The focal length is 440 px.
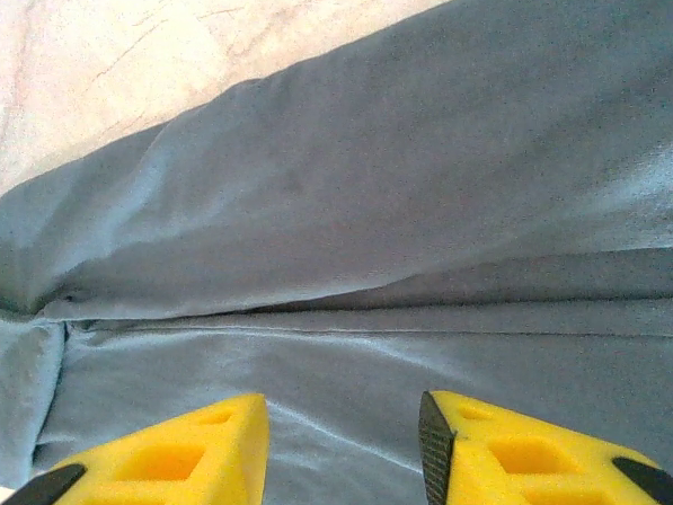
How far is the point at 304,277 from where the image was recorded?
0.208 metres

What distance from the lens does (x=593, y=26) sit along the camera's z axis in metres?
0.137

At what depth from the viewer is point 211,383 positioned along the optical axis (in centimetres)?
25.7

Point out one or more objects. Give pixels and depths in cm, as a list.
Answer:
- cloth (375, 179): 18.2 cm

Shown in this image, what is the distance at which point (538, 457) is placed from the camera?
0.071m

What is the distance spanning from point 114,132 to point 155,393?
0.531 ft

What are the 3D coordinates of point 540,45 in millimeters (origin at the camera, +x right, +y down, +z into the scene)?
(67, -68, 145)

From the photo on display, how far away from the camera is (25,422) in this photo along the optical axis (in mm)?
340

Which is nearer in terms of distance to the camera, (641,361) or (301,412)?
(641,361)

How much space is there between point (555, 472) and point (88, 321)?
28.3 cm

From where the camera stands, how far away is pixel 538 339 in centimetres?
16.8

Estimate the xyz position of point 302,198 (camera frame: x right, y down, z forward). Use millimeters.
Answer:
(-15, -24, 199)

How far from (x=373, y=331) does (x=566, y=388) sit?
0.261 ft

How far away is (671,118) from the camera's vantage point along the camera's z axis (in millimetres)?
134

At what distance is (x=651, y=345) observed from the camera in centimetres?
15.2

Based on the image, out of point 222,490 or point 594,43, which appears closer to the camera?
point 222,490

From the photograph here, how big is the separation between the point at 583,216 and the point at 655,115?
0.037 meters

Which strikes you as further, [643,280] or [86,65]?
[86,65]
